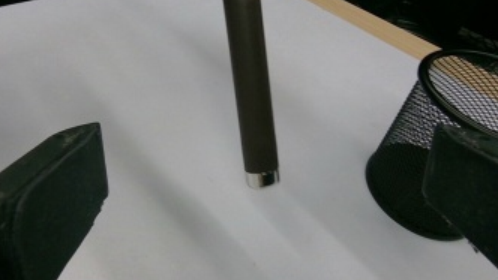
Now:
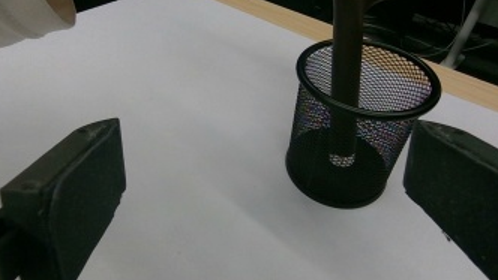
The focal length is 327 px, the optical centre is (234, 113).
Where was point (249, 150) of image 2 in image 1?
[325, 156]
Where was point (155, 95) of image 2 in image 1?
[221, 80]
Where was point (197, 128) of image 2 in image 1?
hidden
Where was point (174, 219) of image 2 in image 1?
[248, 223]
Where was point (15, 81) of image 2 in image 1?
[74, 45]
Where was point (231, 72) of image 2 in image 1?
[301, 67]
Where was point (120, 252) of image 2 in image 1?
[191, 252]
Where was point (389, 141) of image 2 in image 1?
out of view
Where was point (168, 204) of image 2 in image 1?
[241, 205]
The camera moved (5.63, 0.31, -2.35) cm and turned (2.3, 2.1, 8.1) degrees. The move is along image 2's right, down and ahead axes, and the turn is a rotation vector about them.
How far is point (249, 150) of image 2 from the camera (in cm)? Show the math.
In image 1: (325, 156)
Lens distortion: small
Corrected for the turn = (325, 156) rotated by (-2.3, -2.1, -8.1) degrees = (319, 157)
Disparity in x = 319 - 249 = 70 px
Pixels from centre = 319 - 234 = 85 px
Depth = (focal length · move right - pixels from centre · move ahead) / disparity = (327 · 5.63 - 85 · (-2.35)) / 70 = (1841.01 - (-199.75)) / 70 = 2040.76 / 70 = 29.2 cm
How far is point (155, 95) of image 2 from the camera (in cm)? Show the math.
In image 1: (221, 80)
Lens distortion: small
Corrected for the turn = (221, 80) rotated by (-2.3, -2.1, -8.1) degrees = (205, 96)
Disparity in x = 205 - 155 = 50 px
Pixels from centre = 205 - 234 = -29 px
Depth = (focal length · move right - pixels from centre · move ahead) / disparity = (327 · 5.63 - (-29) · (-2.35)) / 50 = (1841.01 - 68.15) / 50 = 1772.86 / 50 = 35.5 cm
